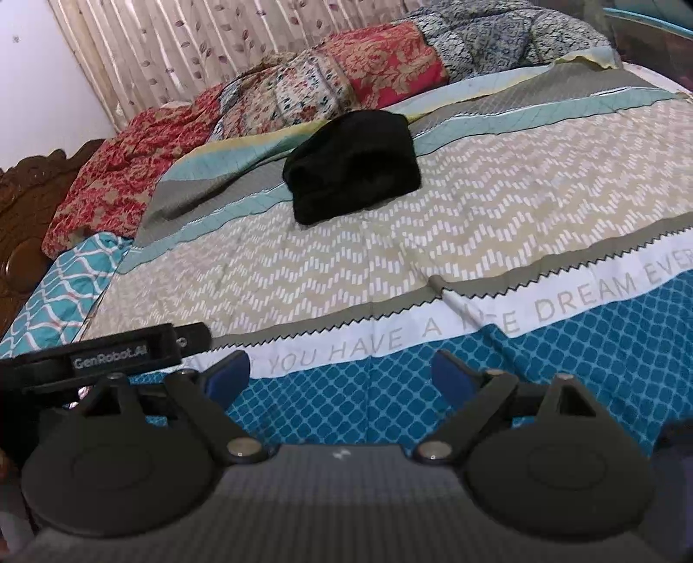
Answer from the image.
Along the camera's viewing axis, the spot at 468,289 is 24.3 cm out.
The depth of the spot at 217,134 is 78.0 cm.
The real-world distance between the spot at 283,23 and the spot at 318,408 is approximately 133.0 cm.
The image puts the spot at 142,283 at a depth of 55.6 cm.
Looking at the spot at 318,408 and the spot at 283,23, the one further back is the spot at 283,23.
